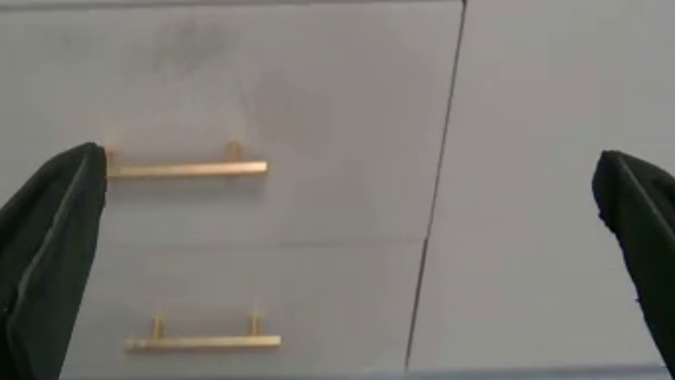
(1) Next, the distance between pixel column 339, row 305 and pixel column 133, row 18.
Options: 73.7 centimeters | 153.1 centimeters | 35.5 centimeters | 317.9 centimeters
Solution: 35.5 centimeters
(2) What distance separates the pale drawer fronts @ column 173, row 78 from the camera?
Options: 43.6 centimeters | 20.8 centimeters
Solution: 43.6 centimeters
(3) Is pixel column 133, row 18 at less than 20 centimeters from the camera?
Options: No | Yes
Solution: No
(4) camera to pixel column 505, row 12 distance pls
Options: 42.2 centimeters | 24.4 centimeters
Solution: 42.2 centimeters
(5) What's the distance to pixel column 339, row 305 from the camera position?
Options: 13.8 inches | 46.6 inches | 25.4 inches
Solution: 25.4 inches
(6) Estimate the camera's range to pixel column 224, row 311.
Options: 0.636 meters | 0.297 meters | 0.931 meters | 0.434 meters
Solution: 0.636 meters
